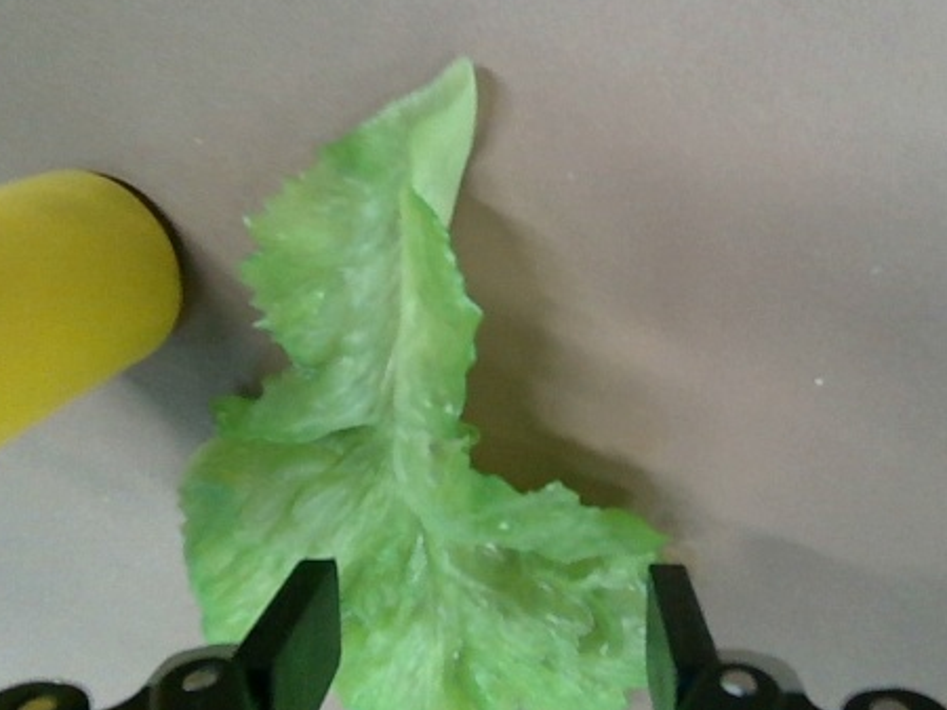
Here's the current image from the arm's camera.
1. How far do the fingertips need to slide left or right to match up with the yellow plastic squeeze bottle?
8.7 centimetres left
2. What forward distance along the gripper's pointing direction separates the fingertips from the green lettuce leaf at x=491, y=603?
0.6 centimetres
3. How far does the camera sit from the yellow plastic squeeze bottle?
15.0 centimetres
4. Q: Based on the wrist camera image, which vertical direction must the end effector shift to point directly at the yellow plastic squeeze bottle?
up
